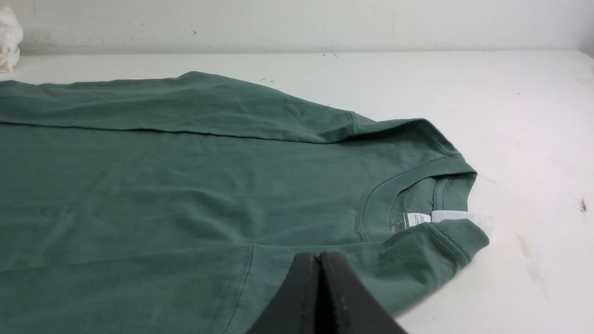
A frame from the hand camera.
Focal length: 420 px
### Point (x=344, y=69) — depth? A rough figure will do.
Around 673 mm.

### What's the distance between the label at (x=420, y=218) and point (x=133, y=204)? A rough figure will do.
Around 250 mm.

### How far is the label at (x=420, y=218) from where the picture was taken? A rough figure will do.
Around 354 mm.

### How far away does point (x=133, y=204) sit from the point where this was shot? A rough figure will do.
Around 376 mm.

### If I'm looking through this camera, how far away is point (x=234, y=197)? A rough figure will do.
Around 382 mm.

